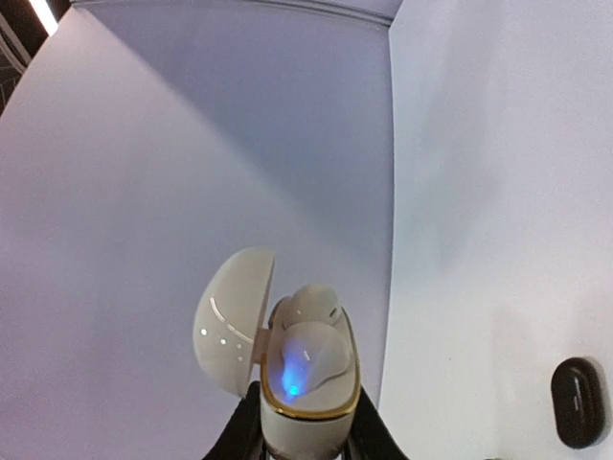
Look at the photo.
The spot at (485, 147) is less than 60 cm from camera, true? Write 1 for yes and 0 for no.
1
Give the depth of the spot at (320, 120) relative to the camera. Give it in cm. Just the number.
64.3
I'd like to know how much farther the spot at (255, 174) is than the spot at (490, 149) from where the camera is. Give it in cm. Just the number.
27.0
How far from the camera would you say the spot at (475, 346) is? Give it in cm. Just the number.
29.8
How far apart, point to point, are the spot at (475, 346) and the spot at (490, 149)? Give it in cm. Just the number.
21.7
